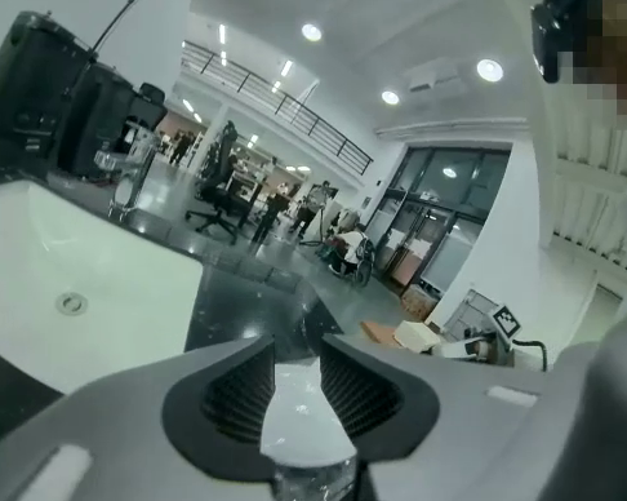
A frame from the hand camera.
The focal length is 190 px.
Looking at this photo, what's the depth of the surface at (x=401, y=164) in meters? Answer in JSON.
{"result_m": 6.01}
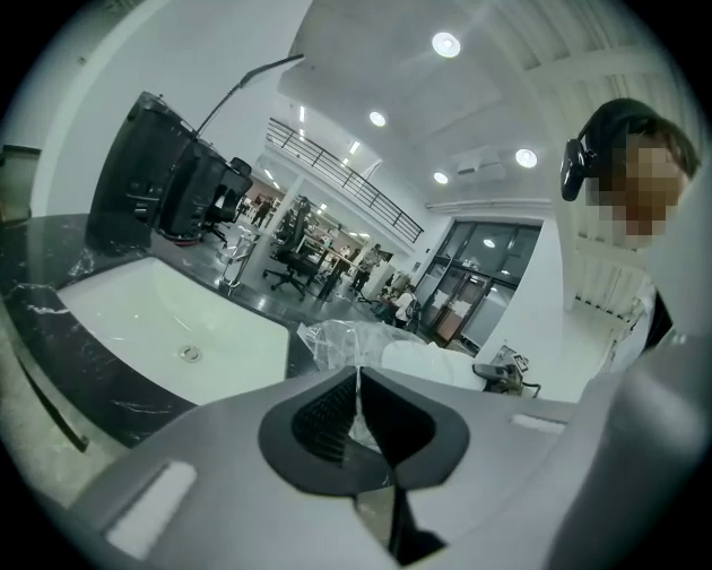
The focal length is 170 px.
Looking at this photo, what's the depth of the railed gallery near (x=344, y=181) in meters? Answer in JSON.
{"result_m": 5.72}
